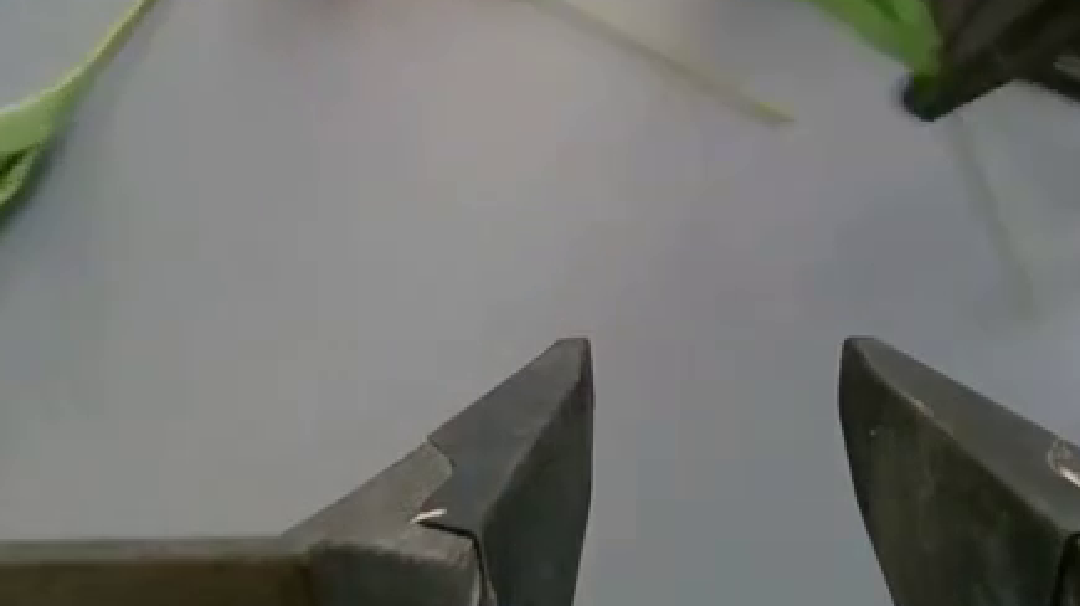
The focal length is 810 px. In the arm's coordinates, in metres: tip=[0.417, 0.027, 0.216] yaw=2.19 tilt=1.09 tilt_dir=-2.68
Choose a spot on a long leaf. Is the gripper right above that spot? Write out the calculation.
Long leaf: at (21, 122)
Going straight down, the gripper lands: below the image
Error right in the image ≈ -0.210 m
Error up in the image ≈ 0.179 m
Image right, in the arm's axes = (cos(yaw), sin(yaw)) = (cos(2.19), sin(2.19)) = (-0.580, 0.814)
Image up, in the arm's axes = (-sin(yaw), cos(yaw)) = (-0.814, -0.580)
Move = error right * image right + error up * image up = -0.210 * (-0.580, 0.814) + 0.179 * (-0.814, -0.580) = (-0.024, -0.275) m
New position = tip + move = (0.417, 0.027) + (-0.024, -0.275) = (0.393, -0.248) m
Length of the move = sqrt((-0.024)^2 + (-0.275)^2) = 0.276 m
Lined up (within 0.02 m)? 0.276 >= 0.02, so no
